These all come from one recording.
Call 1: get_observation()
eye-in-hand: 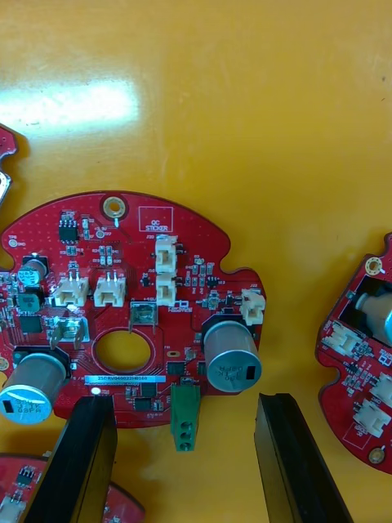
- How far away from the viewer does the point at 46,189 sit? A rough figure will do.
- 10cm
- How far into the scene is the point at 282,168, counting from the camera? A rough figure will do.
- 10cm
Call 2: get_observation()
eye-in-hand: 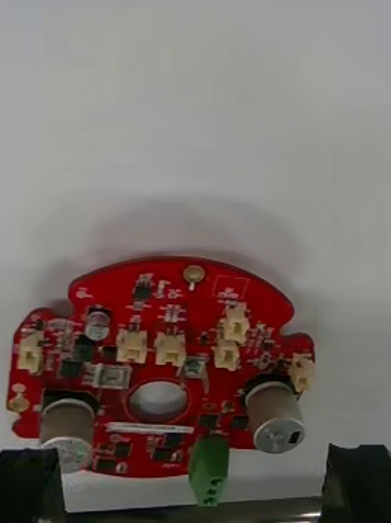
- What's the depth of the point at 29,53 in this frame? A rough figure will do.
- 15cm
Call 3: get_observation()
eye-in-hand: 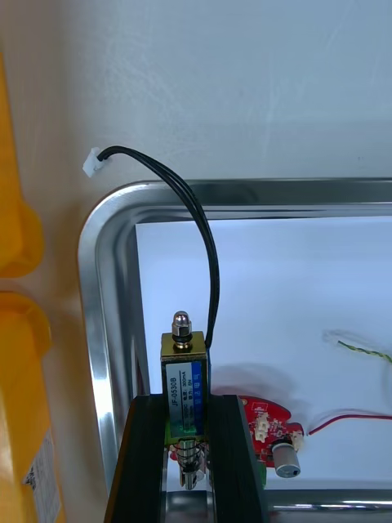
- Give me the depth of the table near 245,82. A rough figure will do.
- 17cm
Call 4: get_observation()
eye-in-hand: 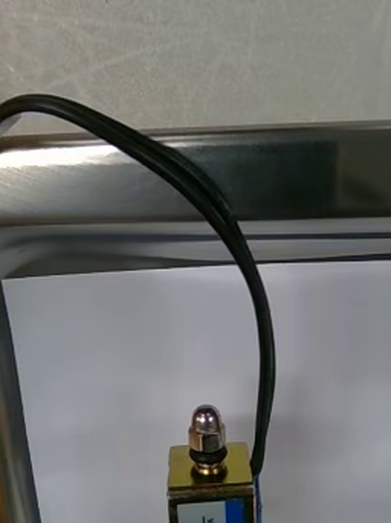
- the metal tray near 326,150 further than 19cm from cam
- nope
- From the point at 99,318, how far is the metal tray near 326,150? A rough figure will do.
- 6cm
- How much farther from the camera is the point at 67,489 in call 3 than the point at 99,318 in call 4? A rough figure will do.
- 13cm
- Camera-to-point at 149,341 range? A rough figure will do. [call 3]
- 21cm
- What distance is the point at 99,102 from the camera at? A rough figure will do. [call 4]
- 11cm
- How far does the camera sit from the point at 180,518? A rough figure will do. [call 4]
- 9cm
